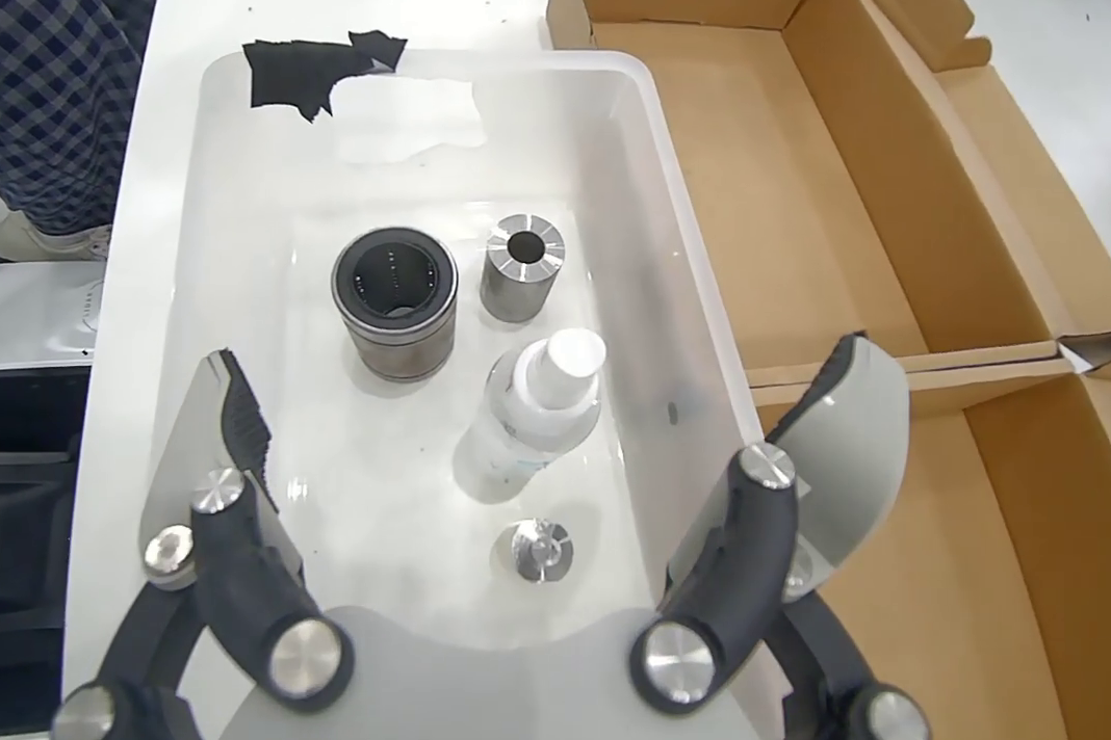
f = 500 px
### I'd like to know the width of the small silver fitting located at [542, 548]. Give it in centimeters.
2.5

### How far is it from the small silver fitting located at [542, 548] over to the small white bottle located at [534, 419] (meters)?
0.076

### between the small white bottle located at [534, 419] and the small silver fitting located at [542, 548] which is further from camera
small silver fitting

